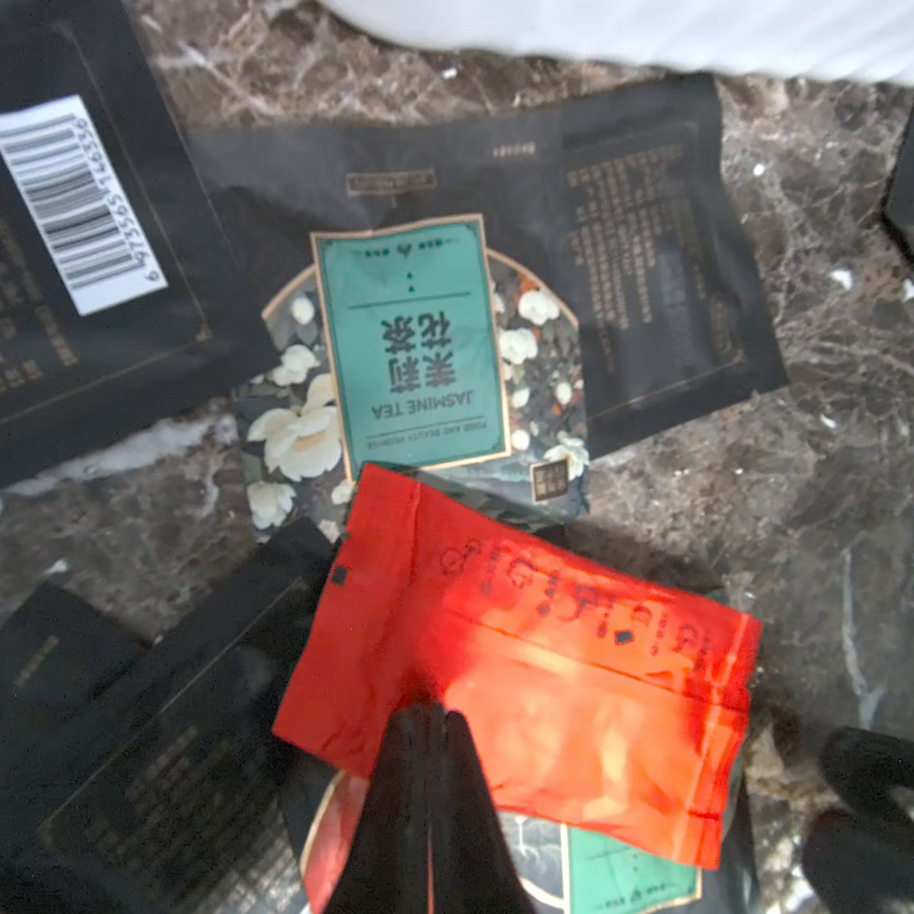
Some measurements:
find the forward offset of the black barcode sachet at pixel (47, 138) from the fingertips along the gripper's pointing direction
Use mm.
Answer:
45 millimeters
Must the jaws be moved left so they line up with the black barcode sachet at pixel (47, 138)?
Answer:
Yes
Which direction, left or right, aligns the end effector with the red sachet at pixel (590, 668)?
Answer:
Right
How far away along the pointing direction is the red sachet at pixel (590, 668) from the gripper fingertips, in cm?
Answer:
1.3 centimeters
